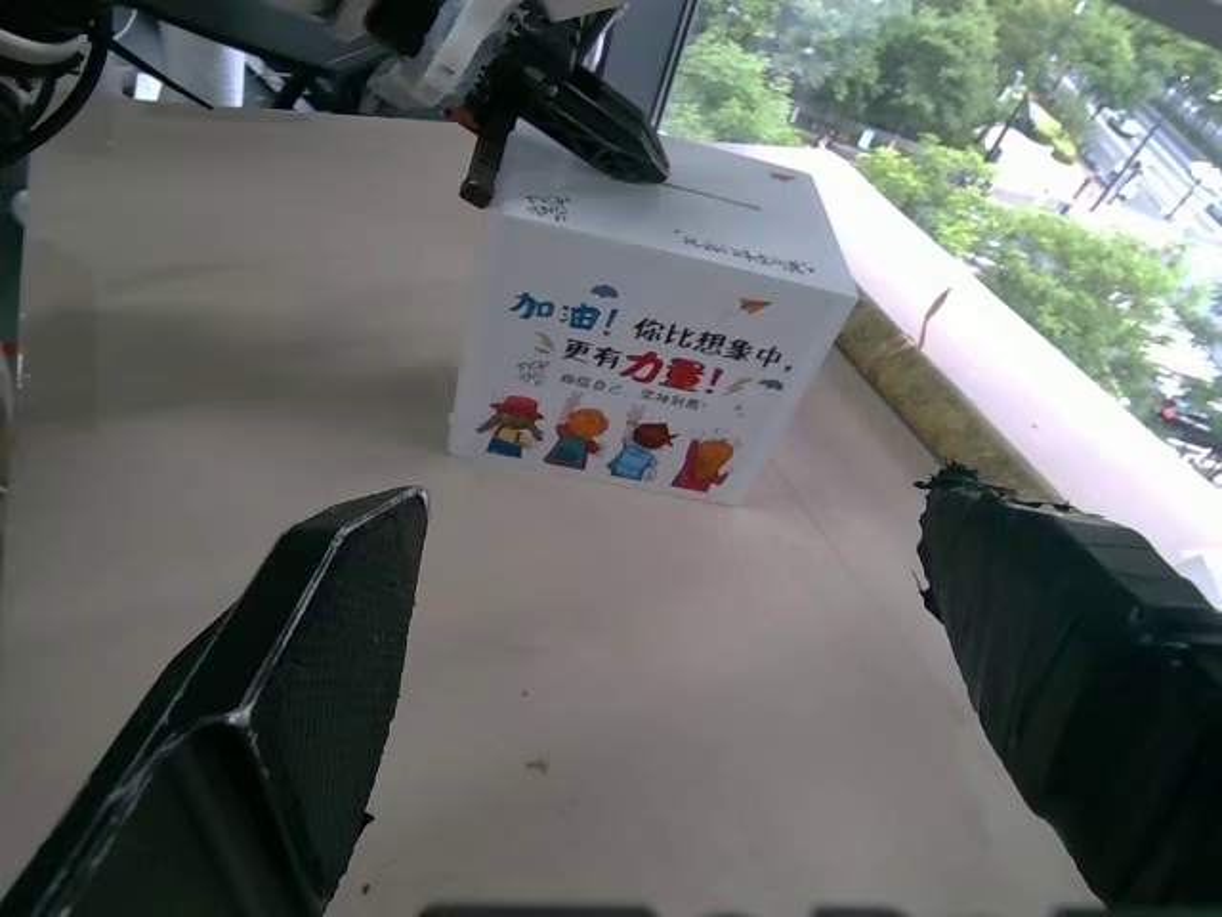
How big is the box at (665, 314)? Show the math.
Real span ~ 17.4 cm
Edges: (472, 279), (831, 345)
Span in pixels = sqrt((831 - 472)**2 + (345 - 279)**2) = 365 px
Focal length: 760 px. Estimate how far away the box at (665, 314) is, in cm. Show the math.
Depth = focal length * real span / span in pixels = 760 * 17.4 / 365 = 36.2 cm
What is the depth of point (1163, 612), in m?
0.064
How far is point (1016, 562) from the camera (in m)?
0.081
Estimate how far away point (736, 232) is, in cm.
36.1
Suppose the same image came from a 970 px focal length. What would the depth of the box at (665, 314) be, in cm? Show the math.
Depth = focal length * real span / span in pixels = 970 * 17.4 / 365 = 46.2 cm
